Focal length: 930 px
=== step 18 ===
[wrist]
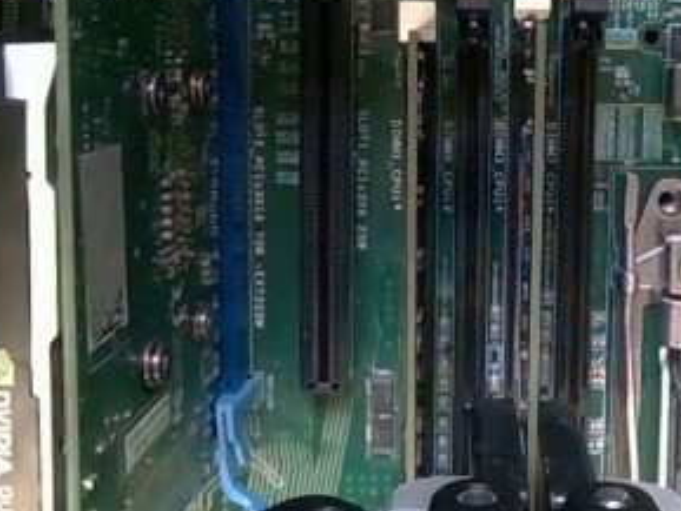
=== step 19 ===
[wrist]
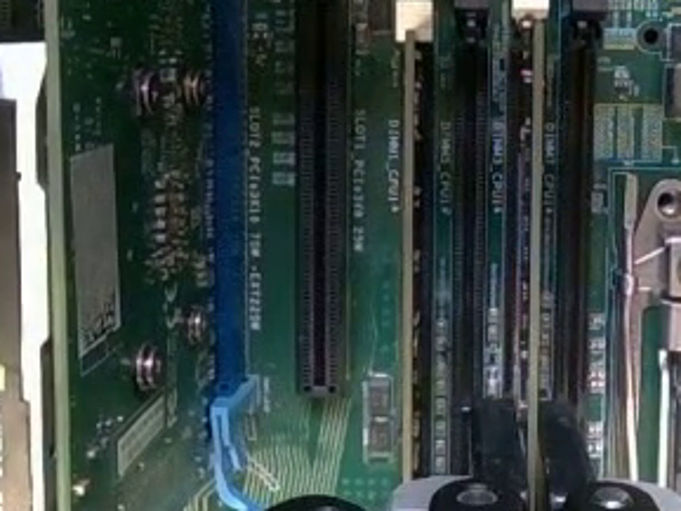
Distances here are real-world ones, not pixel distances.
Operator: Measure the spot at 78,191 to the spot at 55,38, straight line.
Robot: 20 millimetres.
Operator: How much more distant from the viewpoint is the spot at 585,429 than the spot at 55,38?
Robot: 73 millimetres.
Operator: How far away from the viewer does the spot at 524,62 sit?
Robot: 168 millimetres.
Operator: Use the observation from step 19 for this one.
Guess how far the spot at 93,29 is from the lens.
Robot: 121 millimetres.
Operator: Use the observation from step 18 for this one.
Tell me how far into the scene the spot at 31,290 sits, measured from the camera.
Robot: 122 millimetres.
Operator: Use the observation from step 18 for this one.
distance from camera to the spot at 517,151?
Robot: 176 millimetres.
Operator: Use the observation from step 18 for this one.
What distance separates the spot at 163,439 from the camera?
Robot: 155 millimetres.
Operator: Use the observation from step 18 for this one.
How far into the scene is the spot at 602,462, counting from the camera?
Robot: 187 millimetres.
